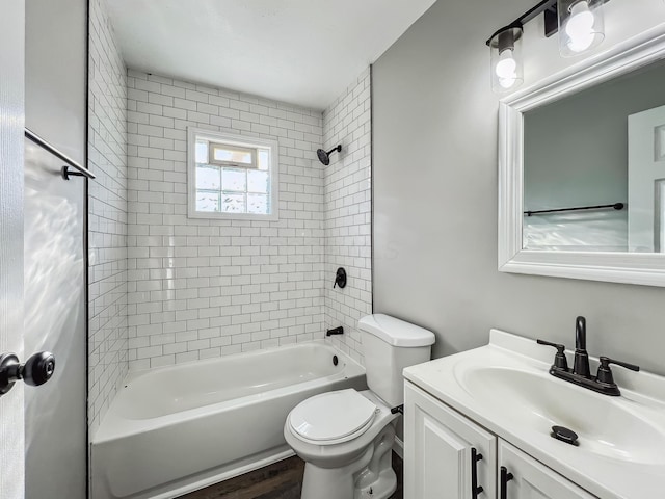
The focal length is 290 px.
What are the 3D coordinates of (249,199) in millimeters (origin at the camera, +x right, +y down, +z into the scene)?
(-744, -454, 2619)

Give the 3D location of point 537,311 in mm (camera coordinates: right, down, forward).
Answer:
(793, 239, 1123)

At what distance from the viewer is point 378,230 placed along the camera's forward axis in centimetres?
207

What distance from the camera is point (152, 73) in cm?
221

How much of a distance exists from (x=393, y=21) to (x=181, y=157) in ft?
5.88

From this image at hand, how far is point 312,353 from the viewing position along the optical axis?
2.69 m

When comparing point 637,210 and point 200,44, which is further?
point 200,44

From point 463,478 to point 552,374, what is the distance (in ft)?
1.48

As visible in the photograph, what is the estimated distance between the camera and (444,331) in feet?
5.05

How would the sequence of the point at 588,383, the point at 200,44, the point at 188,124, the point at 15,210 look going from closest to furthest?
the point at 15,210 → the point at 588,383 → the point at 200,44 → the point at 188,124

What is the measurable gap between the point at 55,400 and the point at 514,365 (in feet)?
5.52

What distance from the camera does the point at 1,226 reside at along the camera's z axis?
47 centimetres

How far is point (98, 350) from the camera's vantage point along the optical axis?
58.5 inches

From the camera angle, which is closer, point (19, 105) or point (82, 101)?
point (19, 105)

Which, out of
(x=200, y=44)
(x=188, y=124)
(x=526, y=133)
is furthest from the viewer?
(x=188, y=124)

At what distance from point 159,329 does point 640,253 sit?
274cm

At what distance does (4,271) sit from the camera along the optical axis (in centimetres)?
48

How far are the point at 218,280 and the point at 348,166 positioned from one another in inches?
57.1

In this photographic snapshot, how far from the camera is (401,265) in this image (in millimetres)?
1856

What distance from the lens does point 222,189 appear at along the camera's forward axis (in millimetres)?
2516

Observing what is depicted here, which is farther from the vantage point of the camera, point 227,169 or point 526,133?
point 227,169

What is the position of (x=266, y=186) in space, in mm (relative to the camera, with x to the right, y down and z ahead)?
(-608, -579, 2680)

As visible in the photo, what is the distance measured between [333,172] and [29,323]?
2220mm
